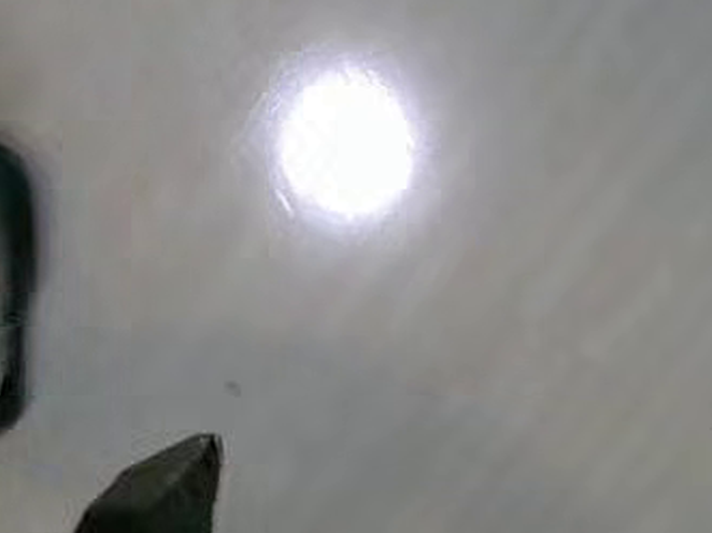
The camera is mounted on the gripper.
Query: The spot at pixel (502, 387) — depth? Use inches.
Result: 26.2 in
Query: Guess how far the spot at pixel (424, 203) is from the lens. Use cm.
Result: 62.2 cm
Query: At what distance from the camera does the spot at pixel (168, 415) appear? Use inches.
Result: 23.5 in
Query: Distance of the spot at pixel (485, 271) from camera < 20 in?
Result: No
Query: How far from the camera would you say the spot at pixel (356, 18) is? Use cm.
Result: 59.3 cm
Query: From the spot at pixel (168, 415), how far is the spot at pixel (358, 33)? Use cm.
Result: 28.9 cm
